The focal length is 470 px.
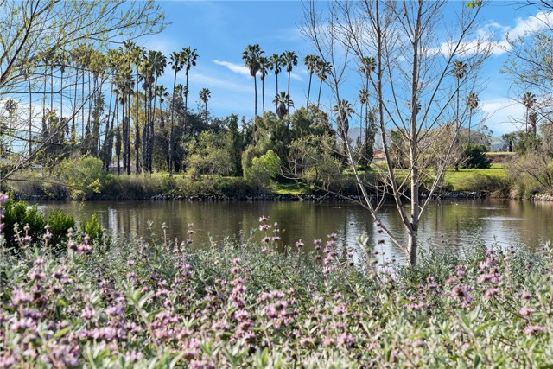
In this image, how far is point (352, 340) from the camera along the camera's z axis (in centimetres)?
296

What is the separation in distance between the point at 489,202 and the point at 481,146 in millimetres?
27509

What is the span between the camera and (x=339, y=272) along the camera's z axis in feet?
19.7

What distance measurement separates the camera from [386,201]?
53.0 metres

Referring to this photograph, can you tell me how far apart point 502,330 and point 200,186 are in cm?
5601

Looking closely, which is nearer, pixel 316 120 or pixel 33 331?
pixel 33 331

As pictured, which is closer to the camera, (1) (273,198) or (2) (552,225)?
(2) (552,225)

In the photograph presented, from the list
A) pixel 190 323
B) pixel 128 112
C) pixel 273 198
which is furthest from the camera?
pixel 128 112

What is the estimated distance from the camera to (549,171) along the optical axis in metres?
51.3

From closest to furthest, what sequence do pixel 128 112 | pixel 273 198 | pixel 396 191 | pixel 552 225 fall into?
pixel 396 191
pixel 552 225
pixel 273 198
pixel 128 112

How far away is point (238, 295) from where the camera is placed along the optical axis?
142 inches

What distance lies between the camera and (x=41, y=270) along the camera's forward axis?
3.23 m

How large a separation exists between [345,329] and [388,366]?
507 mm

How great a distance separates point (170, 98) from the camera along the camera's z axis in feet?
249

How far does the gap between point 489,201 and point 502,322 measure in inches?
2073

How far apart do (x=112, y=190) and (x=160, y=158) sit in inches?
718

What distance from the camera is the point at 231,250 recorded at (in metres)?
7.91

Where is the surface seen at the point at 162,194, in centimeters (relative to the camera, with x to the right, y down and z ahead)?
(-1411, 128, 5803)

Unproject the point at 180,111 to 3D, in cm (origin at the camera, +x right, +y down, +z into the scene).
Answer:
(-1571, -1198, 7681)

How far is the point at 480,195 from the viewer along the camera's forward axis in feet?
193

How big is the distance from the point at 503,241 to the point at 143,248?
63.2 feet

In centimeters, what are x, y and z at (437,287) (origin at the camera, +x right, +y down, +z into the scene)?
(172, 110, 502)

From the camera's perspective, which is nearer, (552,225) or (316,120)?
(316,120)
